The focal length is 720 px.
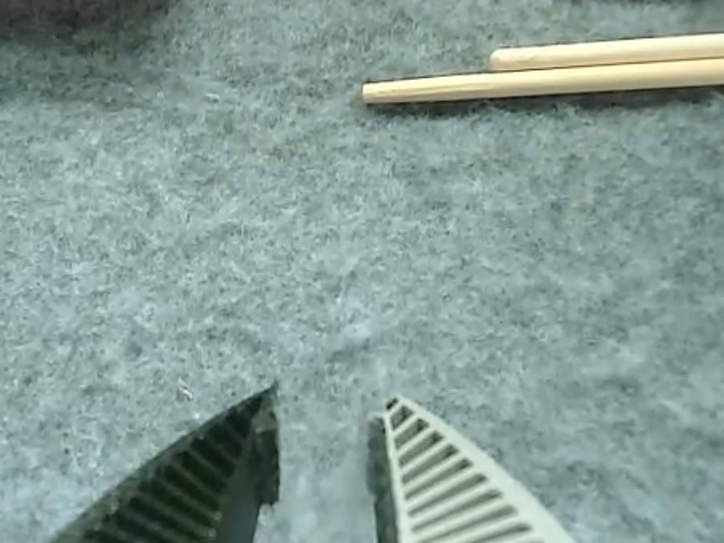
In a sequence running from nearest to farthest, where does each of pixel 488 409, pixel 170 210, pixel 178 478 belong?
pixel 178 478 < pixel 488 409 < pixel 170 210

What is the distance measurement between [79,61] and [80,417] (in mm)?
94

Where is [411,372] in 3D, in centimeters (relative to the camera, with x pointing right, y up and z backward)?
(1.1, -2.2, -15.6)

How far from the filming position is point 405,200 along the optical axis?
168mm

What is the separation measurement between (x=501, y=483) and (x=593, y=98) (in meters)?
0.109

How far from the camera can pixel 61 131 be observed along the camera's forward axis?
0.183 meters

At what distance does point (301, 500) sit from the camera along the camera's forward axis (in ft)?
0.493

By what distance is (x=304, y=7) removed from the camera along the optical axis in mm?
186

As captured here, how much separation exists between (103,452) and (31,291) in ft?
0.146

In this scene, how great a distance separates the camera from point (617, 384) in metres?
0.151

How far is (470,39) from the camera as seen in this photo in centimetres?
17.8

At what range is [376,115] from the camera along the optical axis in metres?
0.175

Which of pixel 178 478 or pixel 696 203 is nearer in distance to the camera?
pixel 178 478

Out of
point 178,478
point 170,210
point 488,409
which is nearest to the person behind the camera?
point 178,478

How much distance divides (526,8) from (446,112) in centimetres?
3.3

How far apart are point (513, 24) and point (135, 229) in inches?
4.08

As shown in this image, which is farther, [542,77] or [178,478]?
[542,77]

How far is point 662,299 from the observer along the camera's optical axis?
156 mm

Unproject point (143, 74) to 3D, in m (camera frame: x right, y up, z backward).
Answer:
(-0.057, 0.051, -0.186)

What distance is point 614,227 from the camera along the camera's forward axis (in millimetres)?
161

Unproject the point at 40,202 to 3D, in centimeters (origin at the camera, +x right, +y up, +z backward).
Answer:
(-8.1, 1.8, -17.8)

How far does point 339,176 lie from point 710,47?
0.086 meters

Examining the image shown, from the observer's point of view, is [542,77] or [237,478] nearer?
[237,478]
